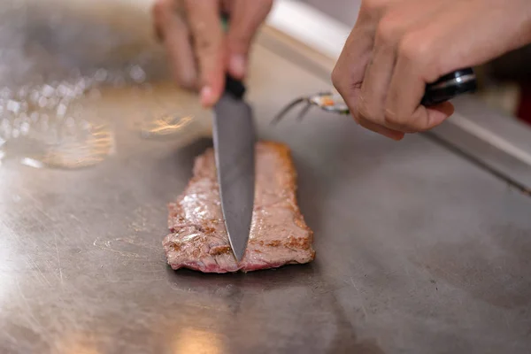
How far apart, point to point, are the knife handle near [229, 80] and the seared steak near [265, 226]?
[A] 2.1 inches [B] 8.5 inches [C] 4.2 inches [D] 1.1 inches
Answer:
B
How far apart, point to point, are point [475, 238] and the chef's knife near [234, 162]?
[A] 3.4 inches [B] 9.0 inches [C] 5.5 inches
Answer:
B
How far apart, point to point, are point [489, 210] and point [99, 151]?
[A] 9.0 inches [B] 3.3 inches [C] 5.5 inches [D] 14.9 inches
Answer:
D
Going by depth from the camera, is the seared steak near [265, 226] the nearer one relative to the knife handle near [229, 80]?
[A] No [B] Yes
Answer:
B
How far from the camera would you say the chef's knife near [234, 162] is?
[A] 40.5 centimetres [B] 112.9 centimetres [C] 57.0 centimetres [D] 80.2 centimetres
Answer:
D
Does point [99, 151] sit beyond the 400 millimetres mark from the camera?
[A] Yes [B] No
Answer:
A
